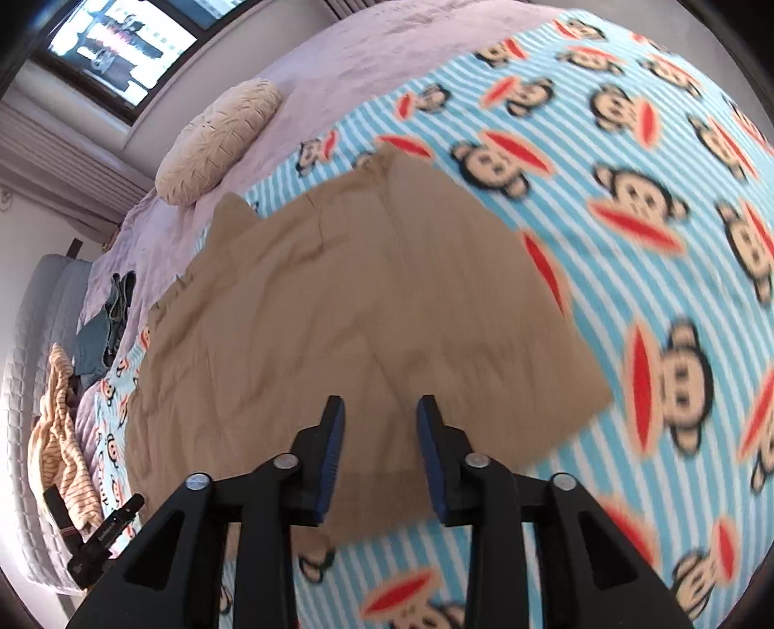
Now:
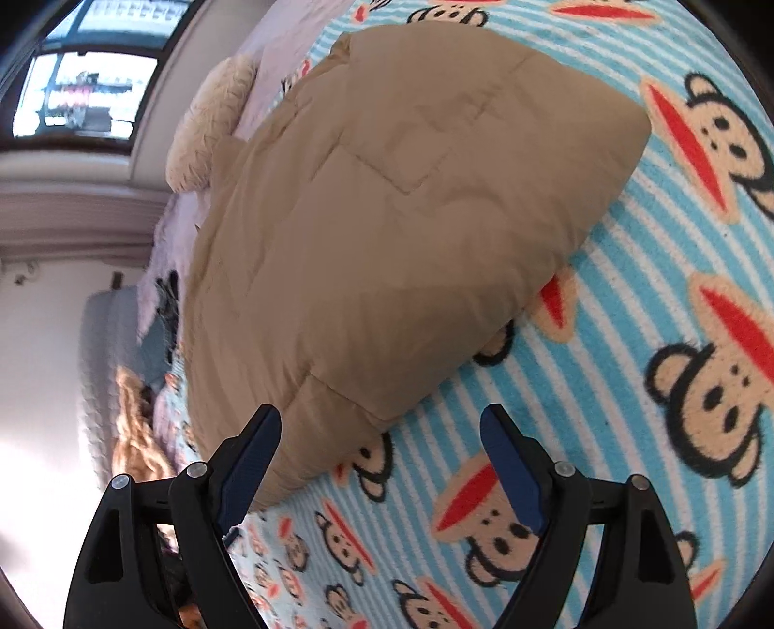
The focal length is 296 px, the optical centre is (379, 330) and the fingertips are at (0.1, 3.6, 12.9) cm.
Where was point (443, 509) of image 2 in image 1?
[372, 601]
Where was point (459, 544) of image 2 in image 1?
[381, 624]
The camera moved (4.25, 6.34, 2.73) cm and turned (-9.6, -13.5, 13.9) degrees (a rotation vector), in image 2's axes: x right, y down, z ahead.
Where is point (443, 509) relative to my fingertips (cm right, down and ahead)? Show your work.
Same point in image 1: (372, 601)
Lens distortion: too large to triangulate
Depth: about 15.6 cm
Right of the camera: about 4.0 cm
Down from the camera: about 11.1 cm
Offset = (right, down, depth) - fingertips = (4.0, 11.1, 15.6) - (0.1, 3.6, 12.9) = (3.9, 7.5, 2.7) cm
Between the fingers? no
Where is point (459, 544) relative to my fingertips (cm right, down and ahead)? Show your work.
Same point in image 1: (381, 624)
Lens distortion: too large to triangulate
Depth: about 14.4 cm
Right of the camera: about 4.9 cm
Down from the camera: about 13.3 cm
Offset = (right, down, depth) - fingertips = (4.9, 13.3, 14.4) - (0.1, 3.6, 12.9) = (4.8, 9.7, 1.5) cm
Between the fingers? no
